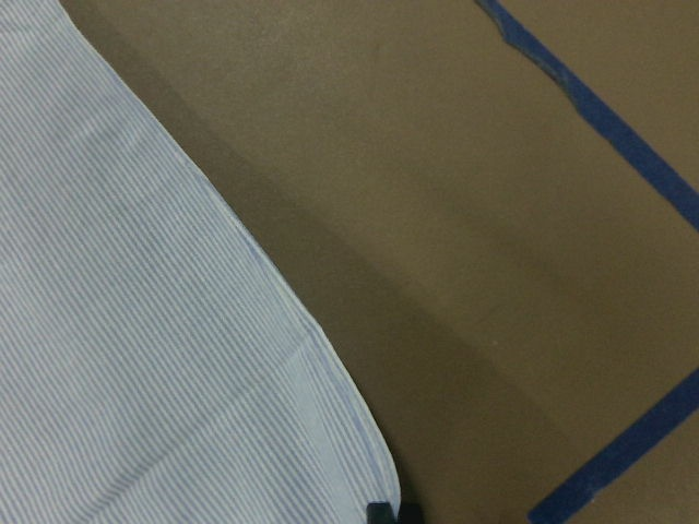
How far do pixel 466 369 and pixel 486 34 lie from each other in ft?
0.443

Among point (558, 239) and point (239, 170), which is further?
point (239, 170)

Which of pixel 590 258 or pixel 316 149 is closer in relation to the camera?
pixel 590 258

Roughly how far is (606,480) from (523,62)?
160 mm

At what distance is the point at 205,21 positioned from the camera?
22.4 centimetres

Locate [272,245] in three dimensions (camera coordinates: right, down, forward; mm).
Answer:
(-32, -6, 206)

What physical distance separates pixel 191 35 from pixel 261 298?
12.2 centimetres

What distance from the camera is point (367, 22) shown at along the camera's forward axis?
0.701 ft

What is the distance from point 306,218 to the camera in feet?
0.675

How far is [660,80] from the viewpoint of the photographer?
195mm

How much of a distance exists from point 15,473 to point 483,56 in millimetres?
252

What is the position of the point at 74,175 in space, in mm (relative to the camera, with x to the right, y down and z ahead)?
(-122, -38, 222)

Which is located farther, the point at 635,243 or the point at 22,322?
the point at 22,322

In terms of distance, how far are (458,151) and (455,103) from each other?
0.020 m

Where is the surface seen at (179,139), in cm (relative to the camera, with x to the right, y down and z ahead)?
(-7.4, -5.2, 21.8)

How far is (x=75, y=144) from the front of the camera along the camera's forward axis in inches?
8.82

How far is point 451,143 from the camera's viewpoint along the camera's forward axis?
20.2 cm

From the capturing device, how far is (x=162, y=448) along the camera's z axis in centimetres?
19.7

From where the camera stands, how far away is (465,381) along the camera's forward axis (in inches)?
7.43

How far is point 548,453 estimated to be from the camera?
182mm

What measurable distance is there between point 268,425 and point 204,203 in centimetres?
9.4
